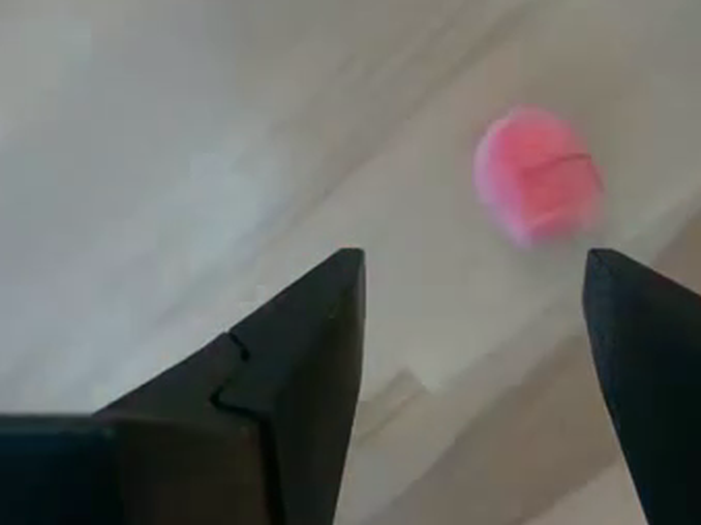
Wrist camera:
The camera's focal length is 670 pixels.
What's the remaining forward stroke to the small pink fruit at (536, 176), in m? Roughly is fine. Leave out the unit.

0.08

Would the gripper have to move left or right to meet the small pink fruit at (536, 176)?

right

